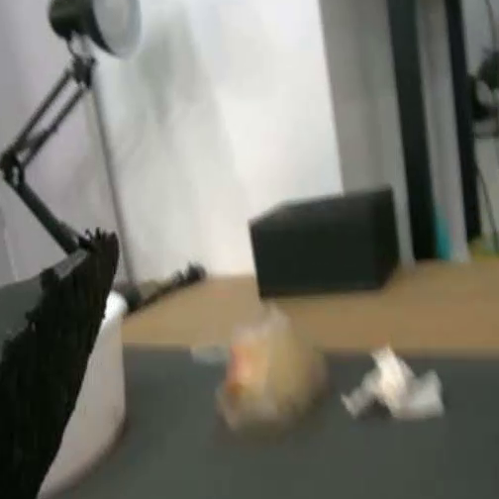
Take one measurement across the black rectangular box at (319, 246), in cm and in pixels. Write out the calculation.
True span ~ 21.6 cm
Edges: (254, 256), (396, 236)
Span in the image = sqrt((396 - 254)**2 + (256 - 236)**2) = 143 px
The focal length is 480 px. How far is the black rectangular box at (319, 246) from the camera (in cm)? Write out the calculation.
Depth = focal length * true span / span in the image = 480 * 21.6 / 143 = 72.5 cm
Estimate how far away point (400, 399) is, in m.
0.407
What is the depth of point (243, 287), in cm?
86.7
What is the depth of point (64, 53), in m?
1.012
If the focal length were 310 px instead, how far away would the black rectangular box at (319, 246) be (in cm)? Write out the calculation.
Depth = focal length * true span / span in the image = 310 * 21.6 / 143 = 46.8 cm
